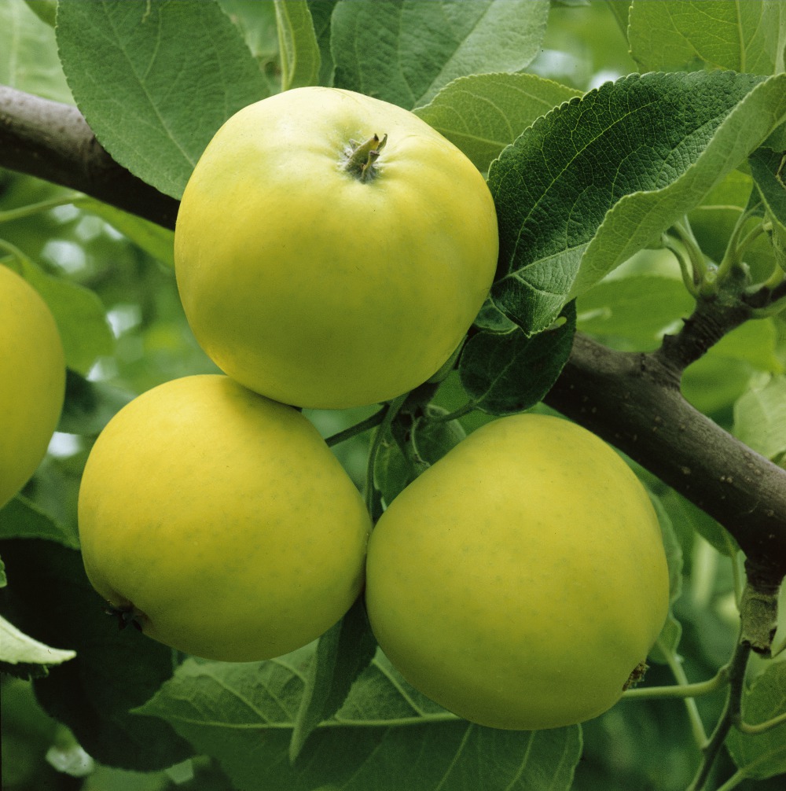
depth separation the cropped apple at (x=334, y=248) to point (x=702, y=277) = 9.5 cm
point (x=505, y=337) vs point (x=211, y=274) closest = Point (x=211, y=274)
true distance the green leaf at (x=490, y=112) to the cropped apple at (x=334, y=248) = 8.6 cm
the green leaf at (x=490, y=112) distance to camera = 36.2 cm
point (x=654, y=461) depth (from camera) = 38.3 cm
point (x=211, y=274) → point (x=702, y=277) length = 15.4 cm
